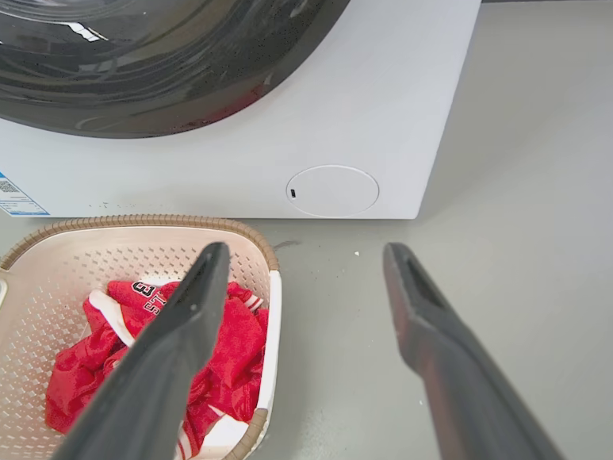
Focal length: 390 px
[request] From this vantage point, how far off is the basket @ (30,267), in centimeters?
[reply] 42.8 cm
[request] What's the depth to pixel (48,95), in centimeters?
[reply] 34.2 cm
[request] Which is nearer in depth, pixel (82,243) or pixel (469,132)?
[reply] pixel (82,243)
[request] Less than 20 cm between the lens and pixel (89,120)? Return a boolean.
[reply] false
